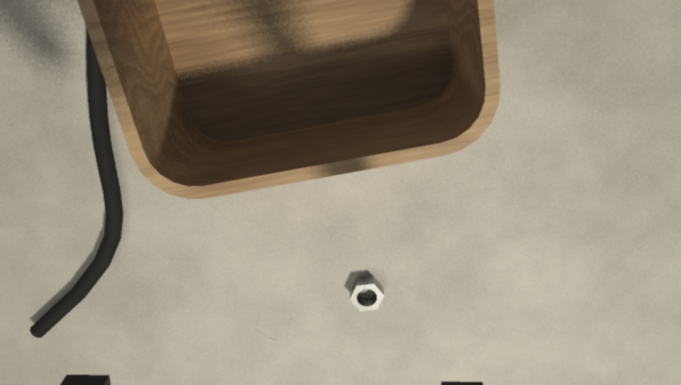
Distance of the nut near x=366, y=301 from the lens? Approximately 23.7 cm
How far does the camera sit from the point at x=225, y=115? Approximately 20.7 cm
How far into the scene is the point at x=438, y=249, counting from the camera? Approximately 23.1 cm
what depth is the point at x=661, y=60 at Approximately 20.2 cm
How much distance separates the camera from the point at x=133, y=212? Approximately 22.5 cm
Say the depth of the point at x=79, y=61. Approximately 20.3 cm
